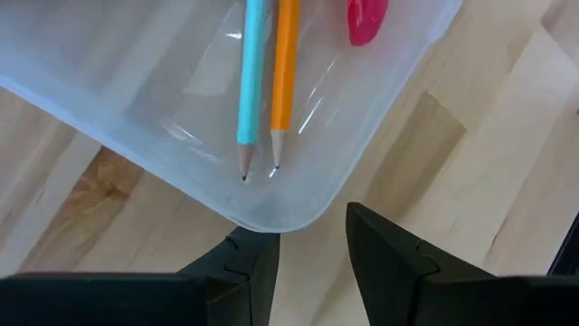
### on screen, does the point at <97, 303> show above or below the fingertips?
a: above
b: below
b

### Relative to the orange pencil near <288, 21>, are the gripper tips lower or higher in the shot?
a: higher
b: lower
b

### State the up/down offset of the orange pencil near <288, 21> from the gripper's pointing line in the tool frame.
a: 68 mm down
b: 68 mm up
b

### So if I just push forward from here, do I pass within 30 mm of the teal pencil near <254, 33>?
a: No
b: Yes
a

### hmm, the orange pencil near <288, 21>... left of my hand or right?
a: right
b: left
b

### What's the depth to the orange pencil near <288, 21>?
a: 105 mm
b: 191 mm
a

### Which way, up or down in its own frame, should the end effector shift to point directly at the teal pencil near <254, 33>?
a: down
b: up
b

